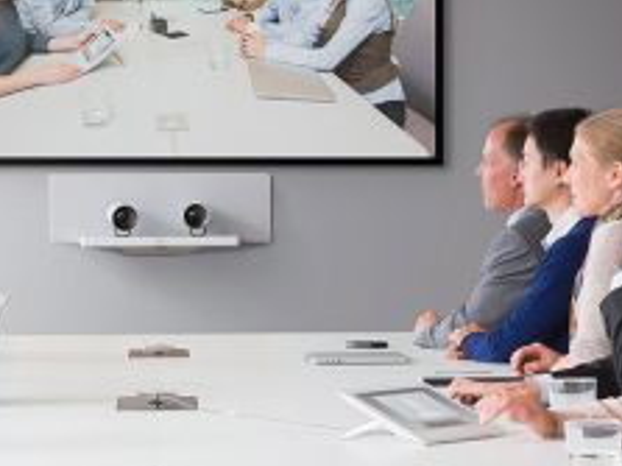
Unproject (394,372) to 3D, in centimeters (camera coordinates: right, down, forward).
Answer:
(20, 34, 523)

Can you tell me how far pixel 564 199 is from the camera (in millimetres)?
6160

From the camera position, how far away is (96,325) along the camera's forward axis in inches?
332

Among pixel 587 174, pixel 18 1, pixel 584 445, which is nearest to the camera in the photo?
pixel 584 445

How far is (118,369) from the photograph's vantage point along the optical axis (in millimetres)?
5217

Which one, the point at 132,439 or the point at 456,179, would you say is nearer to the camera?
the point at 132,439

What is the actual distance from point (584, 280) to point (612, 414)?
4.13 feet

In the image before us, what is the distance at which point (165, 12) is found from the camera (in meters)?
8.26

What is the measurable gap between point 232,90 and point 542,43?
1.22 m

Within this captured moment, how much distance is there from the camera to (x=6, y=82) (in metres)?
8.21

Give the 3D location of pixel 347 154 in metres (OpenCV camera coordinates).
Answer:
(0.14, -0.30, 8.36)

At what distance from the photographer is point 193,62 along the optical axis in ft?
27.1

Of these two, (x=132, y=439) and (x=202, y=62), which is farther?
(x=202, y=62)

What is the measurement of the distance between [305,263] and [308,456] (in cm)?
481

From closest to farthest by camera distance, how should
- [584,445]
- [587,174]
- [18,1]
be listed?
[584,445] → [587,174] → [18,1]

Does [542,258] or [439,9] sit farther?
[439,9]

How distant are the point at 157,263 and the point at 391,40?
126 centimetres

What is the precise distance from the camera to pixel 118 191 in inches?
325

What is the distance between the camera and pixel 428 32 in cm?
835

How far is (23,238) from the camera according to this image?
831 centimetres

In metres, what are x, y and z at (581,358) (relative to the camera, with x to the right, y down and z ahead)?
(0.65, 0.30, 5.28)

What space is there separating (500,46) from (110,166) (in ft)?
5.19

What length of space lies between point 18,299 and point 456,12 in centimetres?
203
